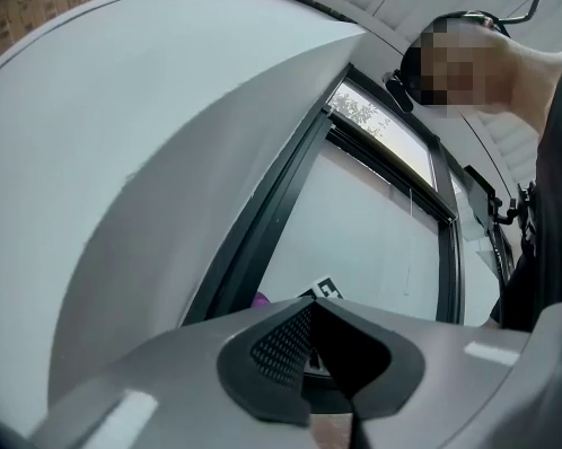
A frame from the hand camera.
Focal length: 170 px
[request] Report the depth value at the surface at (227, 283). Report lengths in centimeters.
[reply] 33.0
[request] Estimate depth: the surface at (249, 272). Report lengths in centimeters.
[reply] 34.6
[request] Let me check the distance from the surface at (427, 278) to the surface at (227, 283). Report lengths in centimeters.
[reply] 78.6
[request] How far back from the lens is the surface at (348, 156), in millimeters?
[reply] 620
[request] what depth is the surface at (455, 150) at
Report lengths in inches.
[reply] 36.9
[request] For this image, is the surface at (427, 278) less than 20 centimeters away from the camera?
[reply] No
